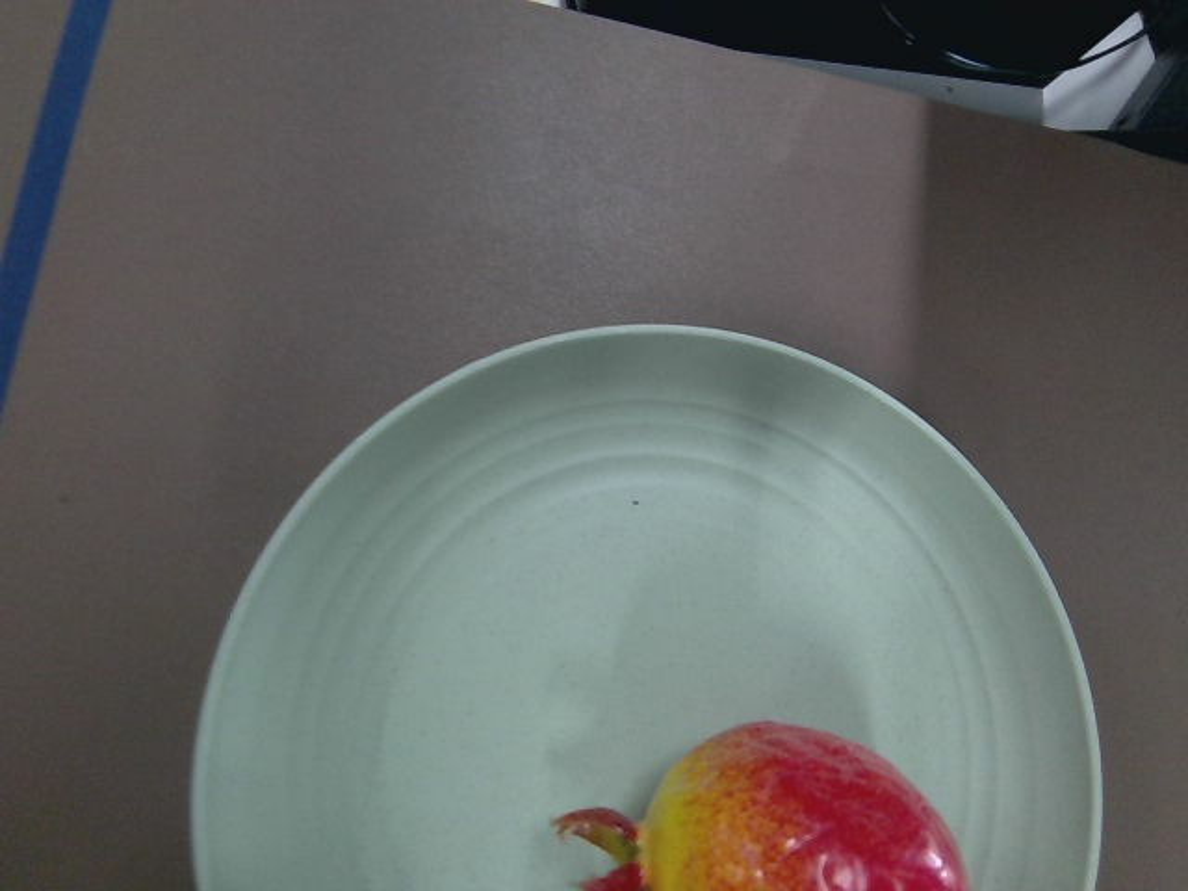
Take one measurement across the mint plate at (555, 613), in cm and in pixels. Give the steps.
True size: about 21.6 cm
Opposite edges: (234, 608), (1064, 608)
Size in pixels = 1064 - 234 = 830 px
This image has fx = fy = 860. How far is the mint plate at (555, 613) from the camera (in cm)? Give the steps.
Depth = focal length * true size / size in pixels = 860 * 21.6 / 830 = 22.4 cm
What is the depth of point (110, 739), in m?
0.22
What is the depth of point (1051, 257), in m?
0.28
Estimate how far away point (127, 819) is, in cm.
21.9
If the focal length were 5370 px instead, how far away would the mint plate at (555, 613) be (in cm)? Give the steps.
Depth = focal length * true size / size in pixels = 5370 * 21.6 / 830 = 139.7 cm
